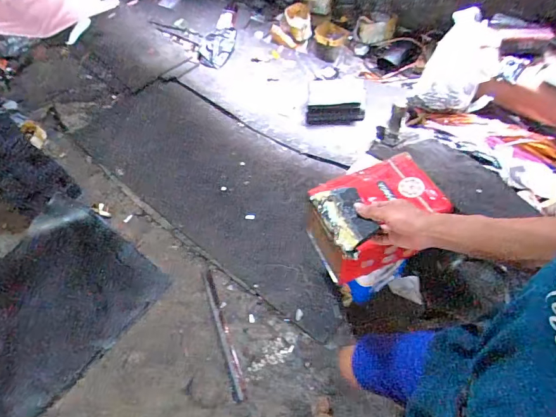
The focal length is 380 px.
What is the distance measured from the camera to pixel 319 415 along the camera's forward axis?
46.93 inches

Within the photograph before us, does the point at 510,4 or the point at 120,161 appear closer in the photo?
the point at 510,4

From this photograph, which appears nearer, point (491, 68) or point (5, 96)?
point (491, 68)

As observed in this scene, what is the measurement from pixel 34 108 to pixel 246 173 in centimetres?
138.5

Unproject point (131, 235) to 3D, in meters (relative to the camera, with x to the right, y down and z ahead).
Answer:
(-0.649, 0.119, 1.666)

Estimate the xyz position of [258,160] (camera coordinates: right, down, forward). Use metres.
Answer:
(-0.093, -0.234, 1.813)

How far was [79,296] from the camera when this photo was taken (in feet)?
5.039

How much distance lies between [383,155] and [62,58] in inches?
86.72

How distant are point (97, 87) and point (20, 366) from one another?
1.484 meters

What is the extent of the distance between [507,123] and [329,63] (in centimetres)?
92.1

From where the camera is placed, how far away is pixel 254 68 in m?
2.109

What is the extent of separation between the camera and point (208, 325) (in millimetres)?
1430

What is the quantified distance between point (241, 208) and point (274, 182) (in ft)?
0.661

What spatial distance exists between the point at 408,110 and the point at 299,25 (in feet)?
2.818

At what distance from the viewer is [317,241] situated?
117.3cm

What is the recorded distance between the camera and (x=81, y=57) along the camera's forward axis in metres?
2.480

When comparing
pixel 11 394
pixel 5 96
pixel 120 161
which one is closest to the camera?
pixel 11 394

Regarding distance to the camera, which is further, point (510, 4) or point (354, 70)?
point (354, 70)

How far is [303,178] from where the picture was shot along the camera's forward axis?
1740 millimetres

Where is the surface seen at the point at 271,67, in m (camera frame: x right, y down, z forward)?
(-0.033, -0.781, 2.083)

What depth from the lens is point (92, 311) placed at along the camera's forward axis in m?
1.506

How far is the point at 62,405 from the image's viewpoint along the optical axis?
1.310 metres

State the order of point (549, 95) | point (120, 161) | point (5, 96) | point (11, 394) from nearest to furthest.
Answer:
1. point (11, 394)
2. point (549, 95)
3. point (120, 161)
4. point (5, 96)
